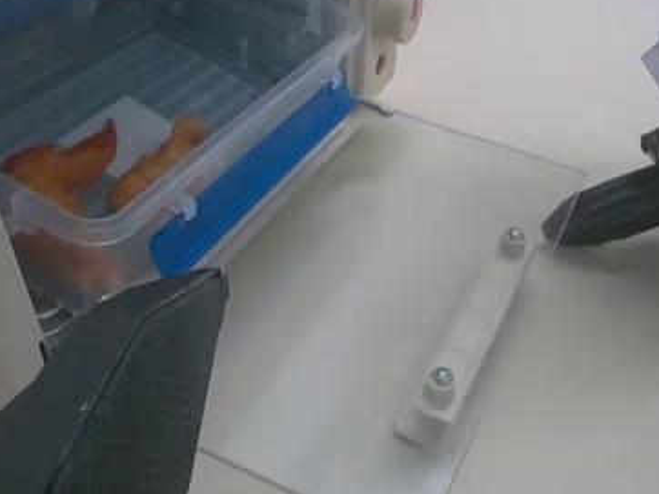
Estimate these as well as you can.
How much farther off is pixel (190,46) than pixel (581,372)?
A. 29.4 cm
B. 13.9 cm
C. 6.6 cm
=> B. 13.9 cm
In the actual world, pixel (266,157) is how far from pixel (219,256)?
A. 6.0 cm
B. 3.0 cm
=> A. 6.0 cm
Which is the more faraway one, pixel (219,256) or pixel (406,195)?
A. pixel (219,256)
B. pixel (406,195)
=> B. pixel (406,195)
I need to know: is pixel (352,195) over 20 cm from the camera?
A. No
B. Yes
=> B. Yes
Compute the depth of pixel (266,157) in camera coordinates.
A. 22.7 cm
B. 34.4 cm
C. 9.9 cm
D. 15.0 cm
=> B. 34.4 cm
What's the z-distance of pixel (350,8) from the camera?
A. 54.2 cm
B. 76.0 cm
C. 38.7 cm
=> C. 38.7 cm
